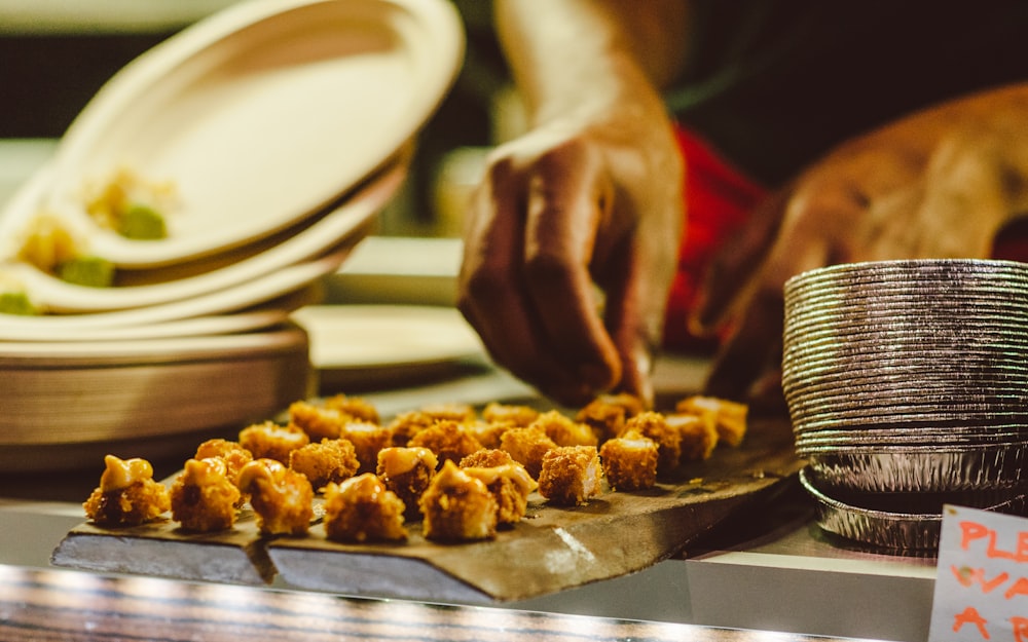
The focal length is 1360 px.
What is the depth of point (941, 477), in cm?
50.5
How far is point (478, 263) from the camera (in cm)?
68.3
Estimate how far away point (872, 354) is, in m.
0.509
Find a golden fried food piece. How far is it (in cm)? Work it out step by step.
Location: (126, 494)
Endpoints: (82, 505), (162, 485)
Size in pixels = sqrt((162 - 82)**2 + (505 - 485)**2) = 82 px
True size ~ 3.1 cm
Distance = focal length * true size / size in pixels = 1360 * 3.1 / 82 = 51.4 cm
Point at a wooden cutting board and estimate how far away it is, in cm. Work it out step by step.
Location: (484, 562)
Endpoints: (58, 562), (798, 469)
Size in pixels = sqrt((798 - 58)**2 + (562 - 469)**2) = 746 px
True size ~ 27.0 cm
Distance = focal length * true size / size in pixels = 1360 * 27.0 / 746 = 49.2 cm
